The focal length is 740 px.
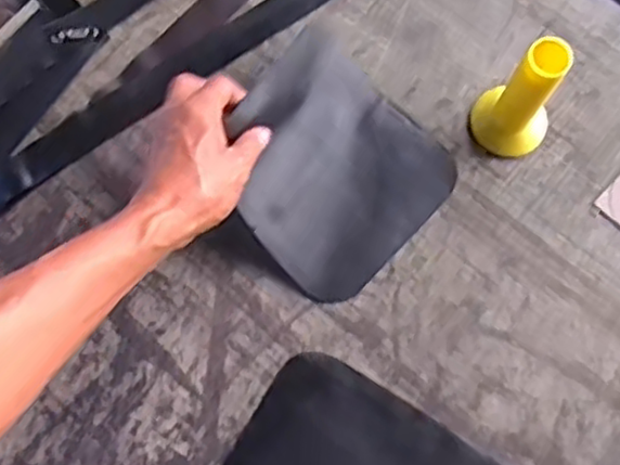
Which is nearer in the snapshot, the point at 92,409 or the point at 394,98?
the point at 92,409

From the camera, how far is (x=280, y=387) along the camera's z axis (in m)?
0.563

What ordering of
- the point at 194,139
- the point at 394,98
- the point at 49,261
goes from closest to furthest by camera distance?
the point at 49,261, the point at 194,139, the point at 394,98

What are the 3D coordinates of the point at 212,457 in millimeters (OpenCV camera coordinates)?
(-72, 167, 553)

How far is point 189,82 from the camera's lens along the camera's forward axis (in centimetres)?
52.3

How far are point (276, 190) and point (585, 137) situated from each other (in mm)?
263

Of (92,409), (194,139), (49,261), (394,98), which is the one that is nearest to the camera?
(49,261)

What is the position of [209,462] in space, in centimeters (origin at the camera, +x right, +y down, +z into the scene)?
(-7.4, 17.0, 55.2)

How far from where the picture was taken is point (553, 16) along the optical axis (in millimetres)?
642

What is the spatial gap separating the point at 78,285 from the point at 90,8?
33.7 cm

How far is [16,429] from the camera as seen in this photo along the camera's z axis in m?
0.560

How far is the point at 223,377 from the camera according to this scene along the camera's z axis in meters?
0.565

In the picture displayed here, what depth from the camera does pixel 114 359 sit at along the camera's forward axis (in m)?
0.571

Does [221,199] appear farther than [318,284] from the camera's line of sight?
No

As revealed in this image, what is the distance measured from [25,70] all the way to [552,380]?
0.497m

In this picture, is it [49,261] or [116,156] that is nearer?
[49,261]

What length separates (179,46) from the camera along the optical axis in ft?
2.091

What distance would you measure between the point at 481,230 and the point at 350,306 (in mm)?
123

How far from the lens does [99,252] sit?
41.8 cm

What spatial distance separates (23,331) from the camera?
0.380 meters

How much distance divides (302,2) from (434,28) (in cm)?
11.8

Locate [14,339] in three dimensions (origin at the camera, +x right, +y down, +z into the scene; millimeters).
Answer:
(-150, 54, 376)

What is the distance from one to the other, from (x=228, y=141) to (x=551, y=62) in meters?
0.226
